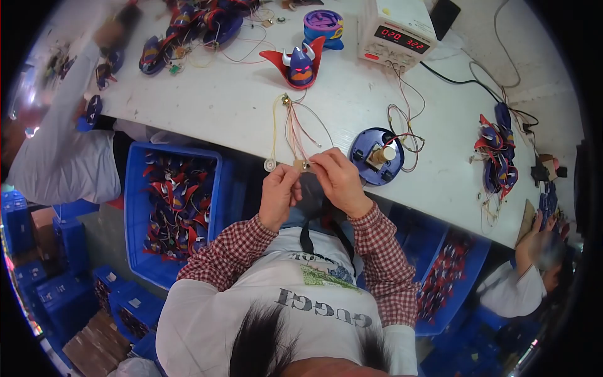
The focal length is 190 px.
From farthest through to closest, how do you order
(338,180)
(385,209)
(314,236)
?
(385,209)
(314,236)
(338,180)

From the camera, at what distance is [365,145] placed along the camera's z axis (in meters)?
0.351

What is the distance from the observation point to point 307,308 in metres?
0.217

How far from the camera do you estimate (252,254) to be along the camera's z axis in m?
0.361

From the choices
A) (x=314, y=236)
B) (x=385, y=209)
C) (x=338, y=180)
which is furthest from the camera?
(x=385, y=209)

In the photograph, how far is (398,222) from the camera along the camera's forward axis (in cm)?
77.2

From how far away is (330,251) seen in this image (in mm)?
420

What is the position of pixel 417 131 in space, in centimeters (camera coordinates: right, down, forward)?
(28.0, -13.0, 36.1)

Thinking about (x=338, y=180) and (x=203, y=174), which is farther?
(x=203, y=174)

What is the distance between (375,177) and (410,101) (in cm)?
21.1

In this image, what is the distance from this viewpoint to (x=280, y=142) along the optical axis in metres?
0.369

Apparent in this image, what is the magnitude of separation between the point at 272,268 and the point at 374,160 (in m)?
0.261

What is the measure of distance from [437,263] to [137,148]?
1.276m

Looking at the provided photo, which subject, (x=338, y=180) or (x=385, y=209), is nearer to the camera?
(x=338, y=180)

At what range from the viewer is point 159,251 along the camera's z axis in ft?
2.016

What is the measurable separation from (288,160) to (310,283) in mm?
225

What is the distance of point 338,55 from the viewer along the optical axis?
35.2cm

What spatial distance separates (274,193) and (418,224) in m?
0.681

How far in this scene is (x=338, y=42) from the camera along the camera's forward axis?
335 millimetres

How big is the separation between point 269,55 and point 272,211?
0.291 metres

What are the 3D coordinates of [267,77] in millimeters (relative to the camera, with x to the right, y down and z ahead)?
(-55, -232, 356)

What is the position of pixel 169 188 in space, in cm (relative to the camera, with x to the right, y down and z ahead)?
(-42.0, 0.1, 56.0)
